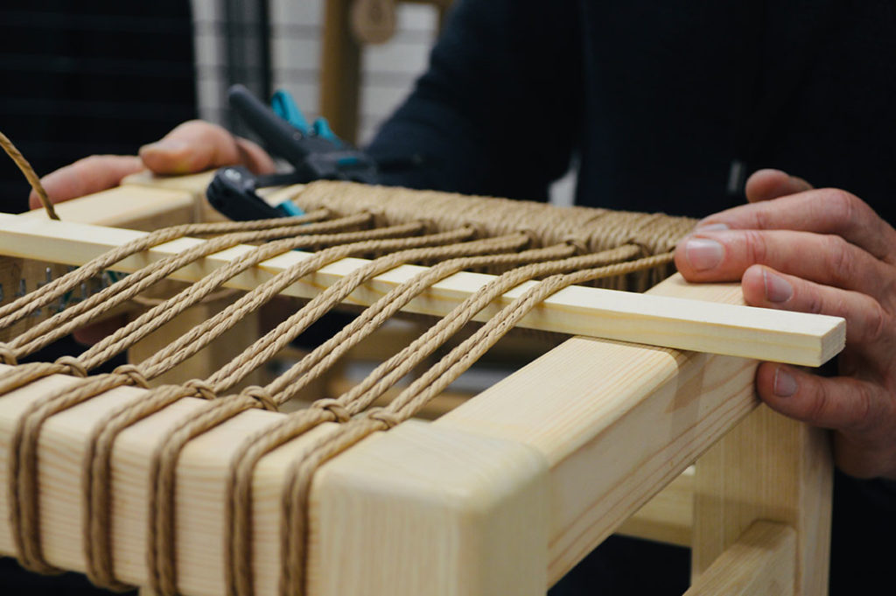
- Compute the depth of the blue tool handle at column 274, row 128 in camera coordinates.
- 888 millimeters.
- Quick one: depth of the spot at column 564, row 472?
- 496 millimeters.
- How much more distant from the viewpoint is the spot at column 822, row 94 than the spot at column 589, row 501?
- 384 millimeters.
